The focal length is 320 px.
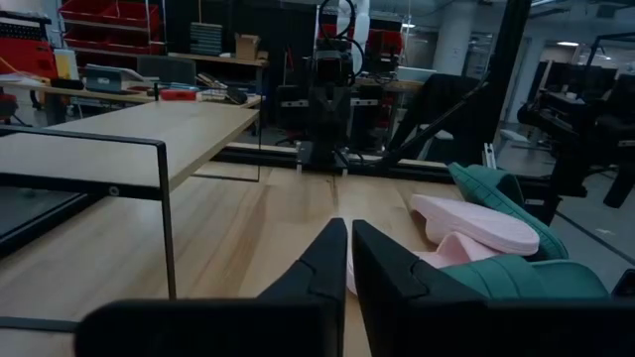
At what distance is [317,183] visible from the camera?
68.4 cm

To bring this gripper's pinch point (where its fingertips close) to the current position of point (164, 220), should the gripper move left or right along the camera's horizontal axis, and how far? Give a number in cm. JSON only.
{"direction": "left", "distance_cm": 13.5}

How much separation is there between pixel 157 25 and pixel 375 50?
9.931 ft

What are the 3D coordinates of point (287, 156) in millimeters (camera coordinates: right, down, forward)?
(-82, -63, 806)

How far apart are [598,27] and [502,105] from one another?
392.4 cm

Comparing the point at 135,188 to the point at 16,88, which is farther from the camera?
the point at 16,88

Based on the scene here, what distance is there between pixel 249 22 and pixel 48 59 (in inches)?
109.85

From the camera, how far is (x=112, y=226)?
0.451m

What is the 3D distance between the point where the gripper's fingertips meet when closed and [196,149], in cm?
28.9

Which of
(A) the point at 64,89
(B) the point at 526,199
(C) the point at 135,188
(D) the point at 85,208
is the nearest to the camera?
(C) the point at 135,188

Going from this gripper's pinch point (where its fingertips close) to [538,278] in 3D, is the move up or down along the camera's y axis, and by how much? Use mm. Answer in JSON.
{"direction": "down", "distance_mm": 56}

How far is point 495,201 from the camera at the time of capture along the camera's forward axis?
49.0 cm

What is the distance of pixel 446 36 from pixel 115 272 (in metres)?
4.441

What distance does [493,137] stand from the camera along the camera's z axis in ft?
2.402

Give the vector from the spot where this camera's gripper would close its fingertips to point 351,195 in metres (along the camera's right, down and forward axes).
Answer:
(0.053, 0.010, 0.535)

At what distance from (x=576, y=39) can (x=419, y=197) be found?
4182 mm

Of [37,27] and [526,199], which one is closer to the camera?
[526,199]

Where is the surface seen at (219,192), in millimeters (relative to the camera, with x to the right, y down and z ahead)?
(-185, 21, 594)

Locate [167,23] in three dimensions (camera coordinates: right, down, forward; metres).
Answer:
(-2.132, -2.211, 4.448)

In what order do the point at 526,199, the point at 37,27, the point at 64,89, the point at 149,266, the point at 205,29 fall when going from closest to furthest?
the point at 149,266 < the point at 526,199 < the point at 64,89 < the point at 37,27 < the point at 205,29

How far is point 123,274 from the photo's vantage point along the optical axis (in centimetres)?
36.2

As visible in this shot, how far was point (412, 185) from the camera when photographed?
73.6 cm

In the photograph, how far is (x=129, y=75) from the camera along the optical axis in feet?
7.157

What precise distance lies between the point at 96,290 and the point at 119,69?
2.124m

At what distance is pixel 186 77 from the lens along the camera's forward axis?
269.6 cm

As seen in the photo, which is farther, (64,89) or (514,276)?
(64,89)

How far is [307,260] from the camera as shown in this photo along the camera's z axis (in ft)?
0.247
